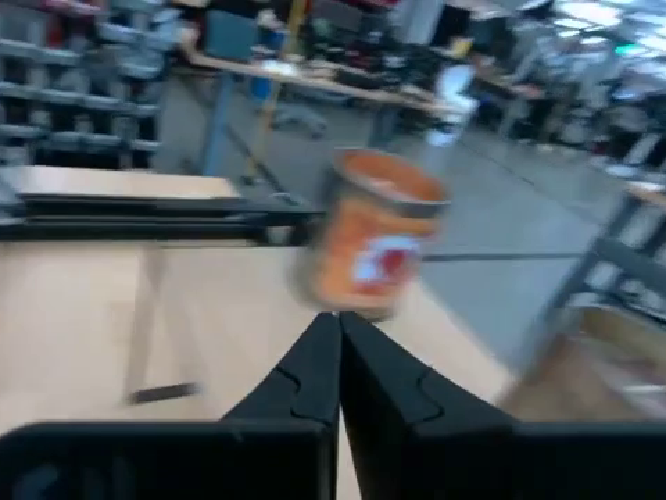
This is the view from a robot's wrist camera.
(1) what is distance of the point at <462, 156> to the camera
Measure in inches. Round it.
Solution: 207 inches
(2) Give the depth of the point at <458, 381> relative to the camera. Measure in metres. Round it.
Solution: 0.27 metres
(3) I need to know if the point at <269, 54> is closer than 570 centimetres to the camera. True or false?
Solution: true
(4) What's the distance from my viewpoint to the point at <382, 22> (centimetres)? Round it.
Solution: 375 centimetres
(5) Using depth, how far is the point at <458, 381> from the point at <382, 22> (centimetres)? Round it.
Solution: 401 centimetres
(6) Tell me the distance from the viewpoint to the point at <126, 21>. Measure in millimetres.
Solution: 1834 millimetres
